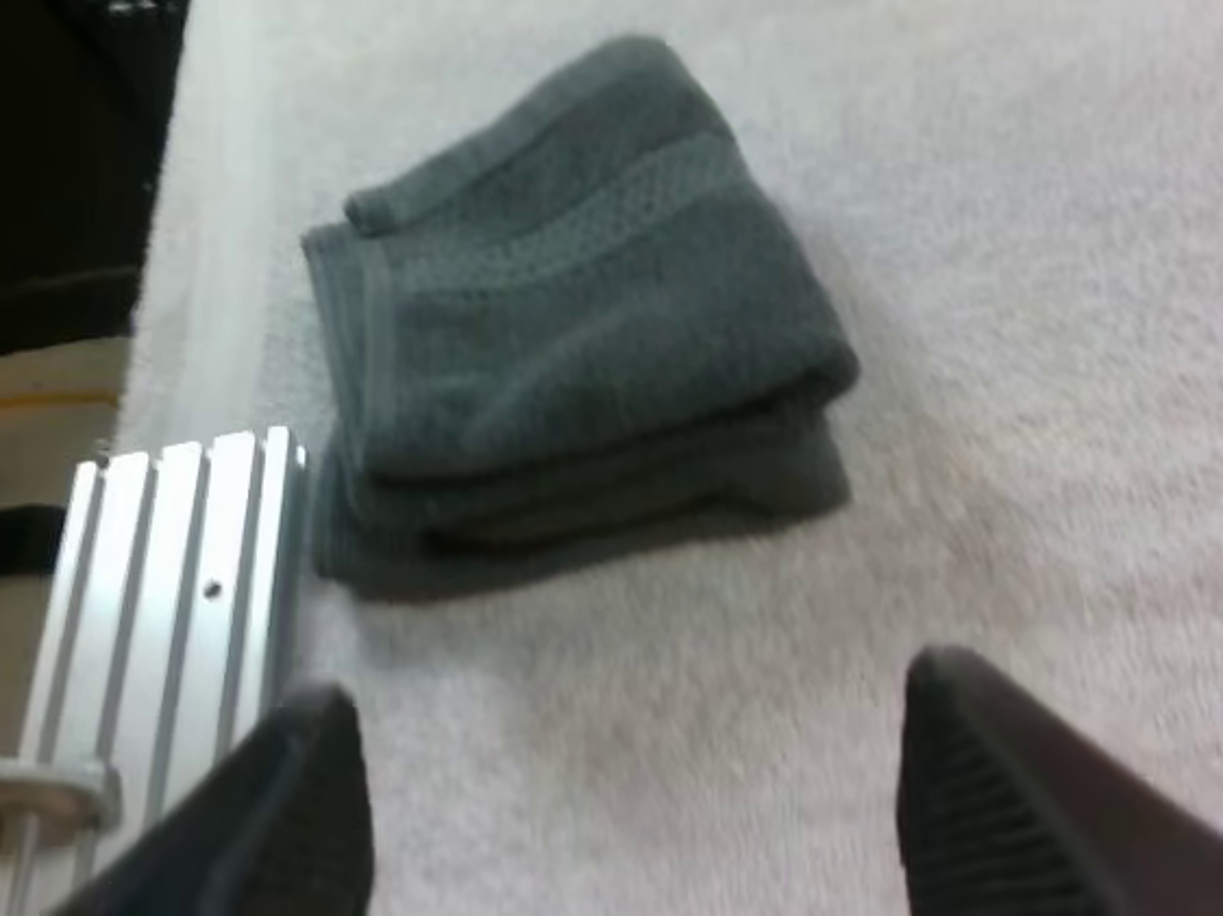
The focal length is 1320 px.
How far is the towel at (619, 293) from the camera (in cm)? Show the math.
True size ≈ 15.4 cm
Edges: (327, 348), (804, 260)
Apparent size = √((804 - 327)² + (348 - 260)²) = 485 px
Depth = focal length × true size / apparent size = 1320 × 15.4 / 485 = 41.9 cm
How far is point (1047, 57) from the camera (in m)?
0.504
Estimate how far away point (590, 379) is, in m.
0.366
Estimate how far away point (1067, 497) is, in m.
0.387
